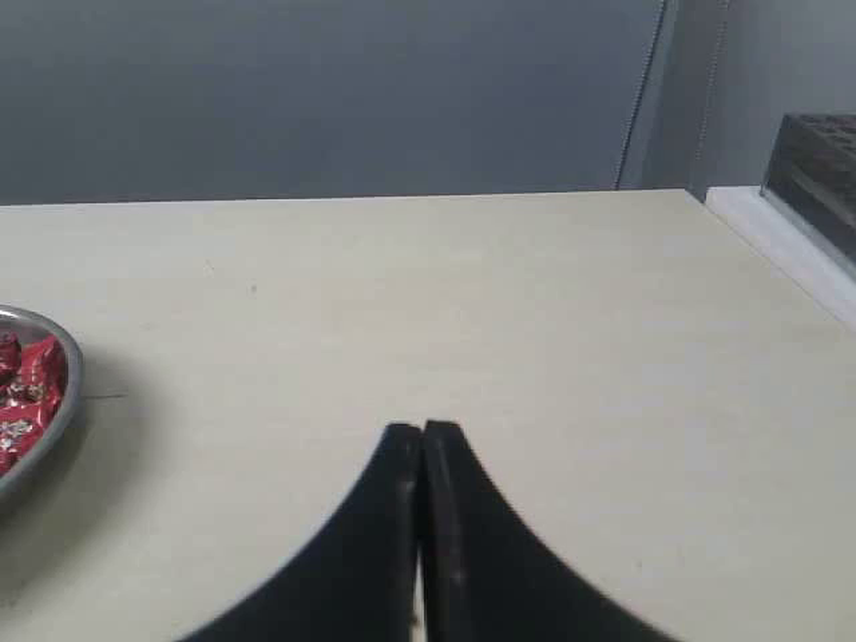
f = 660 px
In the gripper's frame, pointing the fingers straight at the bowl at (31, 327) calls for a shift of 9.5 inches left and 3.6 inches down.
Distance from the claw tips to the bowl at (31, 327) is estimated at 15.0 inches.
